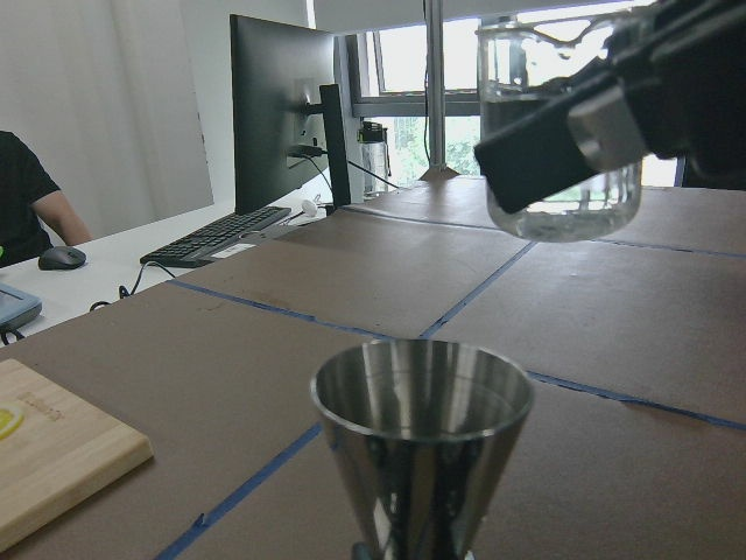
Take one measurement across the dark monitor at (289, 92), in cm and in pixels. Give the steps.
Physical size ≈ 30.9 cm
Opposite edges: (287, 25), (292, 191)
Size in the image = sqrt((292 - 287)^2 + (191 - 25)^2) = 166 px
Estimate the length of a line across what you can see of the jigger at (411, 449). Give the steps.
Physical size ≈ 4.9 cm
Opposite edges: (331, 449), (511, 449)
Size in the image = 511 - 331 = 180 px
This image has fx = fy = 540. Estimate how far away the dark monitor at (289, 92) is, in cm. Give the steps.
Depth = focal length * physical size / size in the image = 540 * 30.9 / 166 = 100.5 cm
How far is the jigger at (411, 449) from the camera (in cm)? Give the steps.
Depth = focal length * physical size / size in the image = 540 * 4.9 / 180 = 14.7 cm
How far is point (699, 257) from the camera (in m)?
0.714
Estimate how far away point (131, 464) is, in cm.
39.0
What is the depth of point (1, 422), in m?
0.420
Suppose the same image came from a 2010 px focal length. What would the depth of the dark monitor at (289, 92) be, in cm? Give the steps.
Depth = focal length * physical size / size in the image = 2010 * 30.9 / 166 = 374.2 cm
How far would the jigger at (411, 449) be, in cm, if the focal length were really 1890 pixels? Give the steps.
Depth = focal length * physical size / size in the image = 1890 * 4.9 / 180 = 51.5 cm
